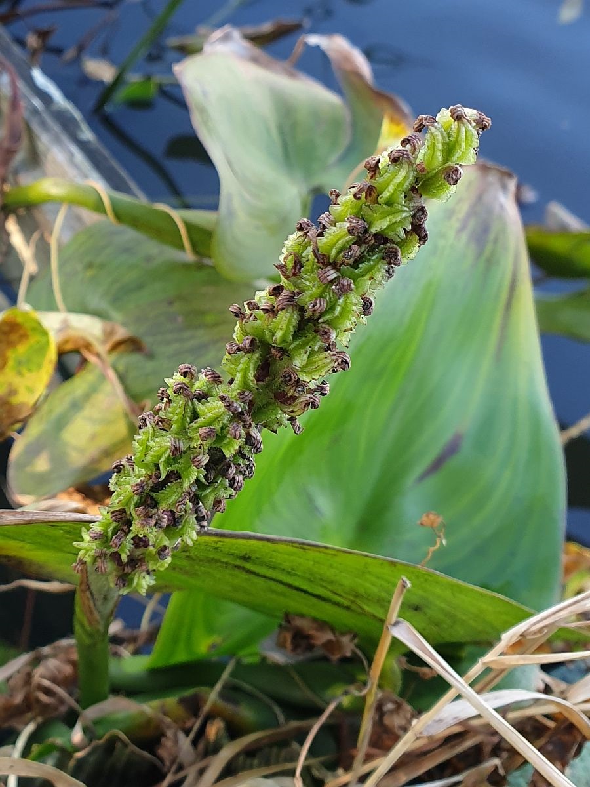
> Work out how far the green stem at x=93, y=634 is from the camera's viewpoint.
18.4 centimeters
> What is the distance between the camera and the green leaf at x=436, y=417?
24.5 centimeters
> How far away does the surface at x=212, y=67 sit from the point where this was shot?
32.7 centimeters
